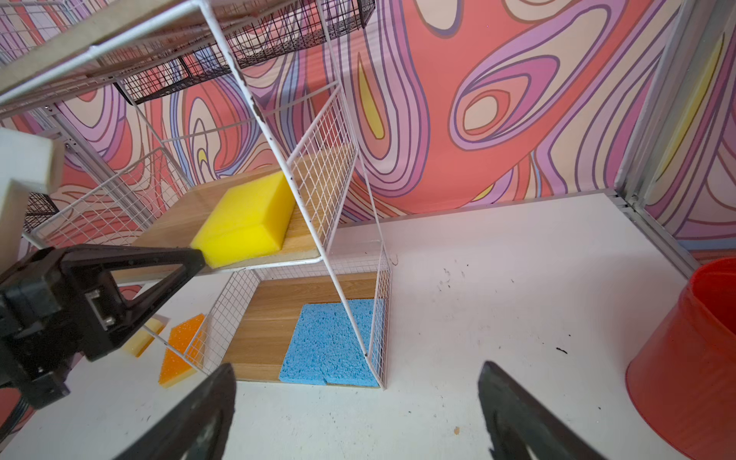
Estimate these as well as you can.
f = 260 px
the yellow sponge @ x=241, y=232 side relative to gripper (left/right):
left
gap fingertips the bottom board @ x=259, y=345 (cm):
41.5
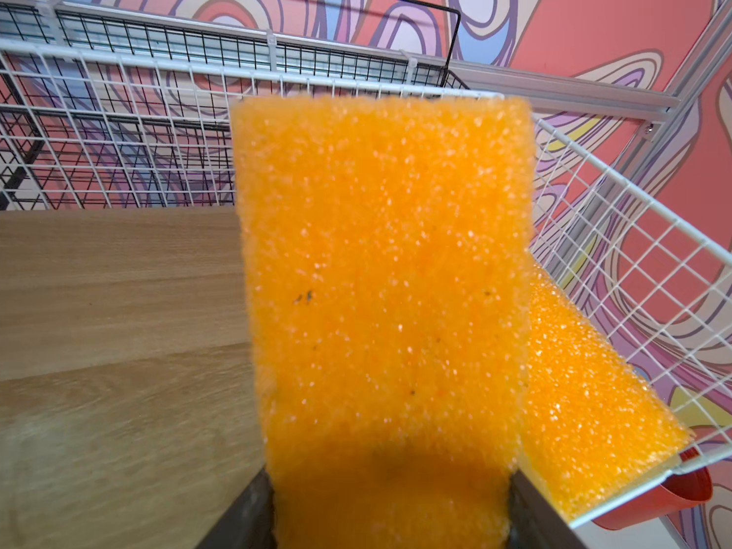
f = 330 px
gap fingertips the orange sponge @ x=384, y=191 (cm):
7.5
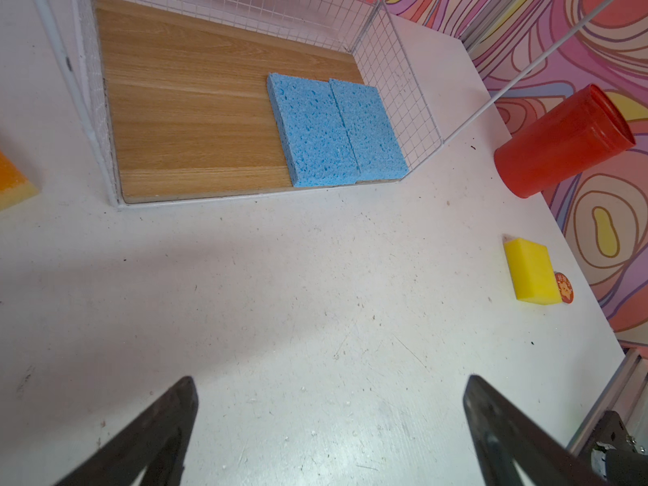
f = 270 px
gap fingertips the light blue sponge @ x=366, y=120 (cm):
30.0
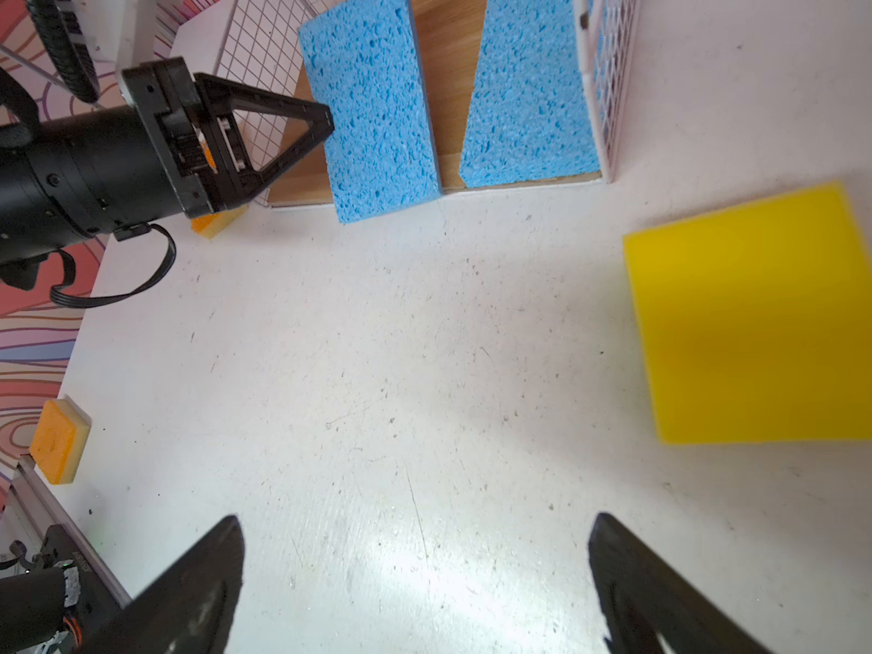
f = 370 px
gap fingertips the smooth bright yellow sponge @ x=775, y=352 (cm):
14.1
